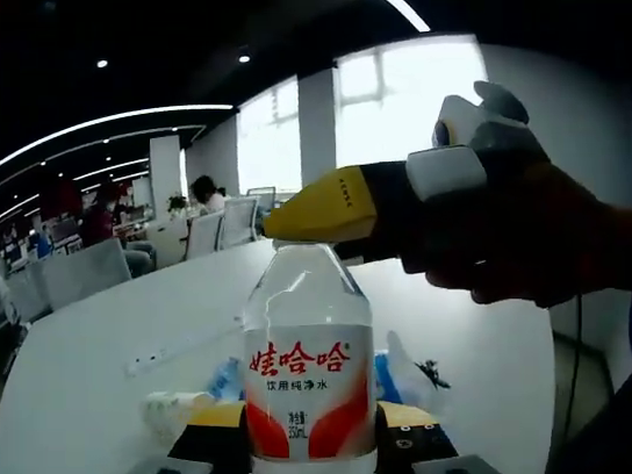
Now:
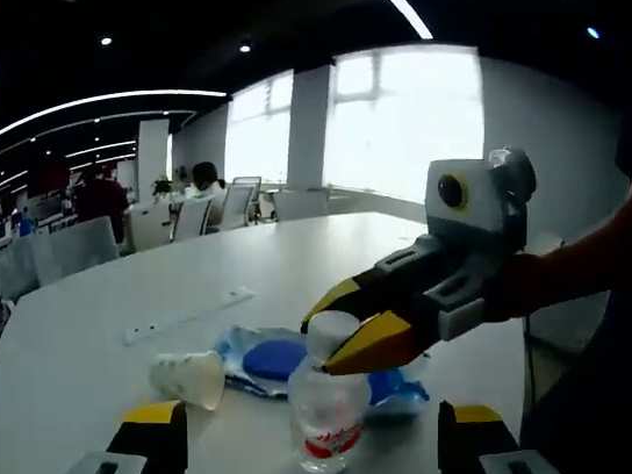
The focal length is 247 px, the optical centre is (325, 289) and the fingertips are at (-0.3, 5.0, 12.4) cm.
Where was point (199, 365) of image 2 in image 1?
[186, 407]
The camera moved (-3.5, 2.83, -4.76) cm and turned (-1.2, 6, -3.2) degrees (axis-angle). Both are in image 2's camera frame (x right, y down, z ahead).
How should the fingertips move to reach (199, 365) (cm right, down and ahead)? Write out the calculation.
In image 1: (186, 407)
Lens distortion: too large to triangulate
Estimated depth ≈ 25.0 cm
Right of the camera ≈ -14.7 cm
Down from the camera ≈ 8.8 cm
Offset = (right, down, depth) - fingertips = (-14.7, 8.8, 25.0) - (-0.3, 5.0, 12.4) = (-14.4, 3.8, 12.6) cm
Between the fingers? no
